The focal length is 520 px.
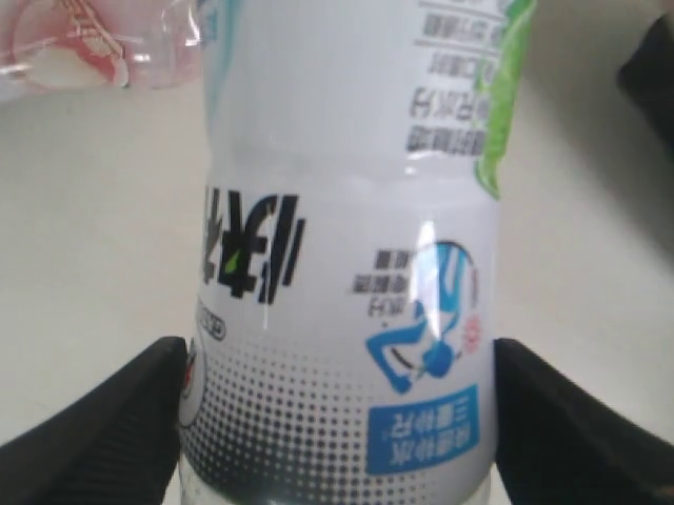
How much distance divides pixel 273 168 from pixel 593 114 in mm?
264

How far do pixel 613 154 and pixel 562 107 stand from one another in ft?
0.135

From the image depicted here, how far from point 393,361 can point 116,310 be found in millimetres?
249

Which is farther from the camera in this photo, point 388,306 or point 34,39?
point 34,39

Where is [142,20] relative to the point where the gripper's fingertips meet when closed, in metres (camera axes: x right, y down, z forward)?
(-0.074, -0.114, 0.084)

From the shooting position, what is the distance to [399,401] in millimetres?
82

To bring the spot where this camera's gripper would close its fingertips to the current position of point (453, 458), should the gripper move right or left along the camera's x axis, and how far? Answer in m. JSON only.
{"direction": "right", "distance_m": 0.020}

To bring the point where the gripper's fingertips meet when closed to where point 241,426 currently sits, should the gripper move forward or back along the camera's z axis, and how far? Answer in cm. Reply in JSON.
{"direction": "back", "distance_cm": 3.6}

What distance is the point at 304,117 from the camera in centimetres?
7.8

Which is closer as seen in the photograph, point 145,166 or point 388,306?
point 388,306

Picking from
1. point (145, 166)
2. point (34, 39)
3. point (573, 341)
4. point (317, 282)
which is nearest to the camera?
point (317, 282)

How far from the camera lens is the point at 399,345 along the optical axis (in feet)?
0.268

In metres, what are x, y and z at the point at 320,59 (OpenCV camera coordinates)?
(-0.002, -0.025, 0.076)

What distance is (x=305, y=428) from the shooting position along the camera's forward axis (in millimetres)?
80

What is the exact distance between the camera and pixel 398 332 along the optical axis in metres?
0.082

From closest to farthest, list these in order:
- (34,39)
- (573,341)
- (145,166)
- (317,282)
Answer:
(317,282) → (34,39) → (145,166) → (573,341)

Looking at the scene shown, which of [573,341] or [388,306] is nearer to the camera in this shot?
[388,306]

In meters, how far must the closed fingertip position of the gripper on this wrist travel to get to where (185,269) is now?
0.190

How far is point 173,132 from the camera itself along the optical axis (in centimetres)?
27.3

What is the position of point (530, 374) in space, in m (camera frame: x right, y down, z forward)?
(0.036, 0.026, 0.098)

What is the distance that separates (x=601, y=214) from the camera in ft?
0.995

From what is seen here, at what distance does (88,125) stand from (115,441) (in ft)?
0.744

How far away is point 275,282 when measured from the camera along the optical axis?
8.1 centimetres

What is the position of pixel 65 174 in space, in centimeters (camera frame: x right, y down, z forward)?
(-14.1, -3.0, 27.4)

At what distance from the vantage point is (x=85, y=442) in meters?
0.074

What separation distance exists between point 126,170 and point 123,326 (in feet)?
0.289

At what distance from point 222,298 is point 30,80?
181 mm
